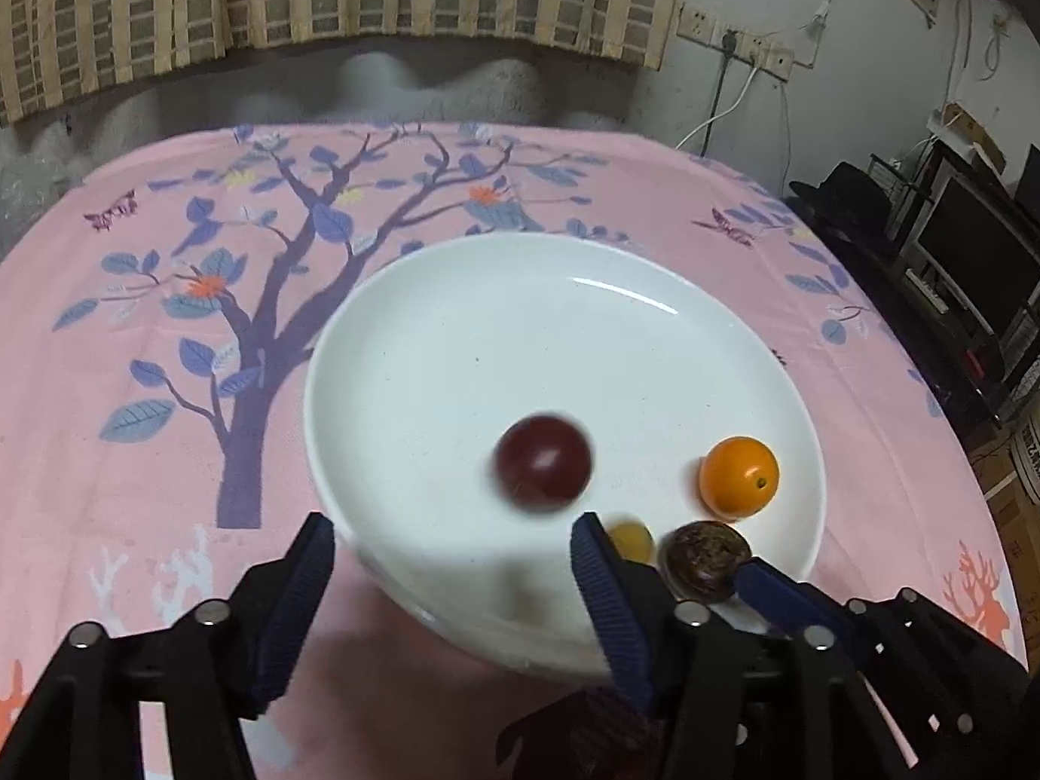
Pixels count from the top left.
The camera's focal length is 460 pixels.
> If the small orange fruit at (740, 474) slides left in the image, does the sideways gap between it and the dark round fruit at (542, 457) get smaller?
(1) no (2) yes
2
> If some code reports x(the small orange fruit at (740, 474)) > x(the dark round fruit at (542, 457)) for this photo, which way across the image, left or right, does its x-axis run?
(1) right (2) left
1
